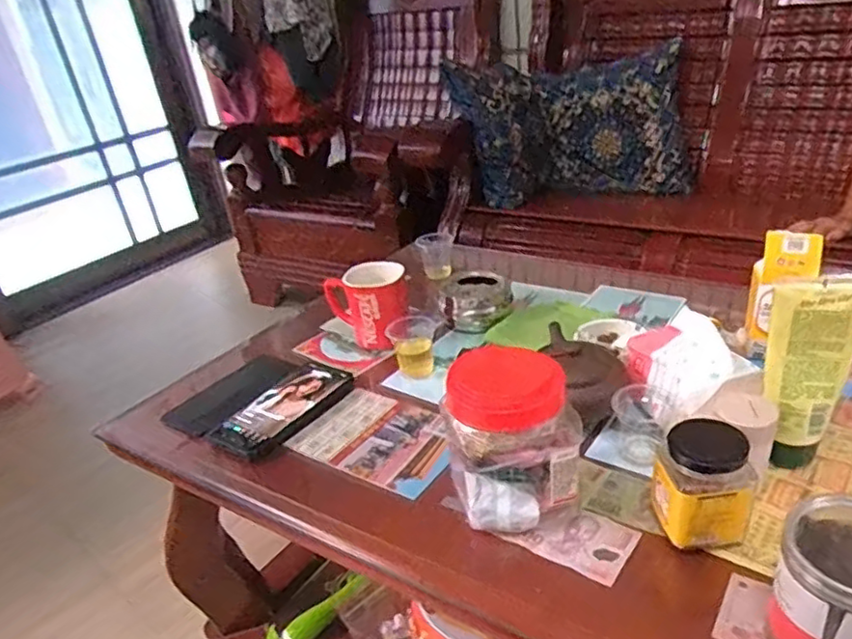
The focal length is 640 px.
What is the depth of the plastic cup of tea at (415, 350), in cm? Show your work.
Edges: (413, 314), (413, 378)
Physical size ≈ 7.9 cm
Size in pixels = 378 - 314 = 64 px
Distance = focal length × physical size / size in pixels = 640 × 7.9 / 64 = 79.0 cm
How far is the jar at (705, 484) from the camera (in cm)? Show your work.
Edges: (704, 417), (704, 548)
Physical size ≈ 10.5 cm
Size in pixels = 548 - 417 = 131 px
Distance = focal length × physical size / size in pixels = 640 × 10.5 / 131 = 51.3 cm
